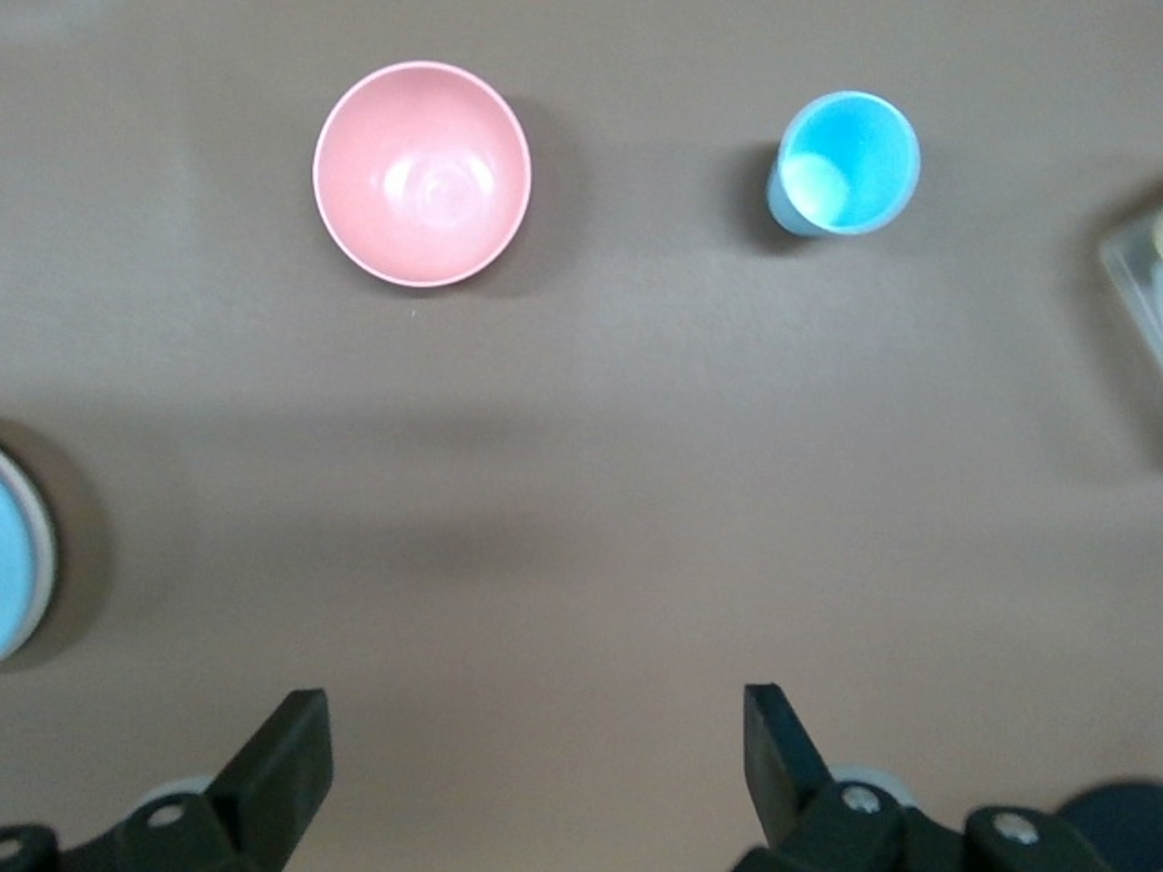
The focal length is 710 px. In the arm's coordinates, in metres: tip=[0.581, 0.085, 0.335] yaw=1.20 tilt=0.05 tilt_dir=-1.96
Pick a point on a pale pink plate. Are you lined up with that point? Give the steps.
Pale pink plate: at (422, 153)
Going straight down, the gripper lands at: (589, 468)
Offset right in the image ≈ -0.107 m
Offset up in the image ≈ 0.215 m
Image right, in the arm's axes = (cos(yaw), sin(yaw)) = (cos(1.20), sin(1.20)) = (0.362, 0.932)
Image up, in the arm's axes = (-sin(yaw), cos(yaw)) = (-0.932, 0.362)
Move = offset right × image right + offset up × image up = -0.107 × (0.362, 0.932) + 0.215 × (-0.932, 0.362) = (-0.239, -0.022) m
Target = tip + move = (0.581, 0.085) + (-0.239, -0.022) = (0.342, 0.063) m
Distance to move = √((-0.239)² + (-0.022)²) = 0.240 m
Lined up (within 0.02 m)? 0.240 ≥ 0.02, so no
